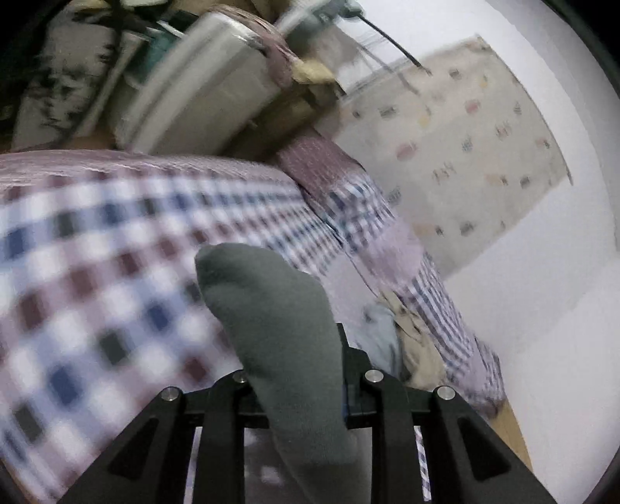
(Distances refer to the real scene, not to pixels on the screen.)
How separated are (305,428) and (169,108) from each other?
0.896 metres

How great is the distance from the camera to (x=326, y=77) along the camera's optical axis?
823 mm

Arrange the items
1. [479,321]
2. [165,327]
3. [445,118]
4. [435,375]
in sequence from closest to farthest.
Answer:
[165,327] < [435,375] < [445,118] < [479,321]

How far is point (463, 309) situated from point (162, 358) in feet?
5.376

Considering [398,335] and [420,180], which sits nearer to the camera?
[398,335]

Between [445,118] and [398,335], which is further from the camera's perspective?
[445,118]

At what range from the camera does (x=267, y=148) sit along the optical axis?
1090mm

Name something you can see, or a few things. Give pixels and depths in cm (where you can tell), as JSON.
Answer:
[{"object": "crumpled pale-blue garment", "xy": [382, 337], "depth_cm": 48.7}, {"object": "checked bed", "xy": [97, 240]}]

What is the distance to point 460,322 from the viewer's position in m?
1.050

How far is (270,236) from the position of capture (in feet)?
1.375

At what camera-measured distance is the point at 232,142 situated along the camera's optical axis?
0.995m

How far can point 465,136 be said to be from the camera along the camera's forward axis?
1005 millimetres

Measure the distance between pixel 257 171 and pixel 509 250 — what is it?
60.75 inches

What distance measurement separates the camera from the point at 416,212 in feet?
4.040

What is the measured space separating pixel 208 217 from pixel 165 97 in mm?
654

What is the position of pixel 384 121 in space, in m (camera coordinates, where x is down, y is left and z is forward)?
(-0.839, -0.448, 1.114)

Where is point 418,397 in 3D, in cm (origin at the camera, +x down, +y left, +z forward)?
(4.6, -4.1, 7.0)

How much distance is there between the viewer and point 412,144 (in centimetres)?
111.8
